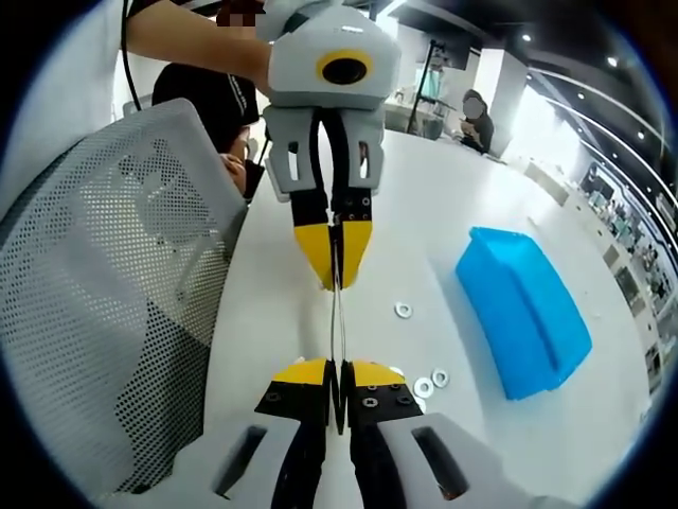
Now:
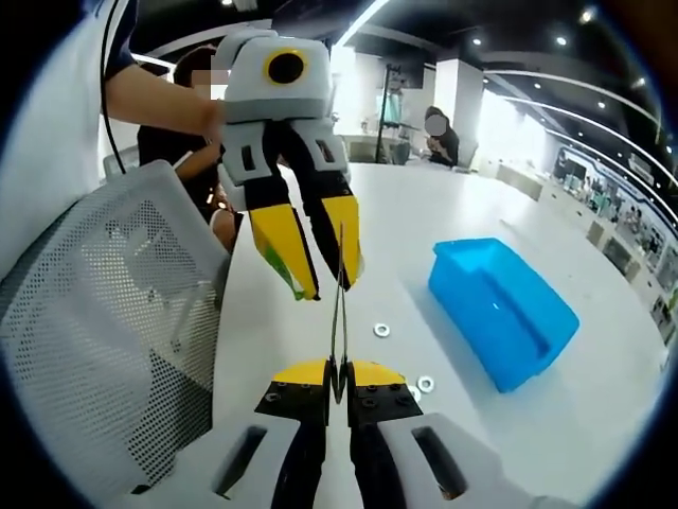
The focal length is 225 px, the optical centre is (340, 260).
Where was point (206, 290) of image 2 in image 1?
[216, 240]
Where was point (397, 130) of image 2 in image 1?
[433, 106]
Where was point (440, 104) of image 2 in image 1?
[480, 89]
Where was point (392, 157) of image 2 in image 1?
[424, 132]
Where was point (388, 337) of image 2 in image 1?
[409, 319]
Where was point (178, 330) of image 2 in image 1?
[183, 281]
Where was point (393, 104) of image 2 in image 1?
[432, 80]
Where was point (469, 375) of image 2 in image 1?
[482, 375]
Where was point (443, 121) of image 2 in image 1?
[481, 106]
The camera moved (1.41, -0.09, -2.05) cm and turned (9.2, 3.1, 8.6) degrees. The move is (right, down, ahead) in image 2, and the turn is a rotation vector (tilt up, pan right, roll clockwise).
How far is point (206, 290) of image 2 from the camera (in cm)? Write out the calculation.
Match in image 1: (216, 240)
Lens distortion: too large to triangulate
Estimated depth ≈ 22.8 cm
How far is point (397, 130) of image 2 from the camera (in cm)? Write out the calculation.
Match in image 1: (433, 106)
Lens distortion: too large to triangulate
Estimated depth ≈ 207.8 cm
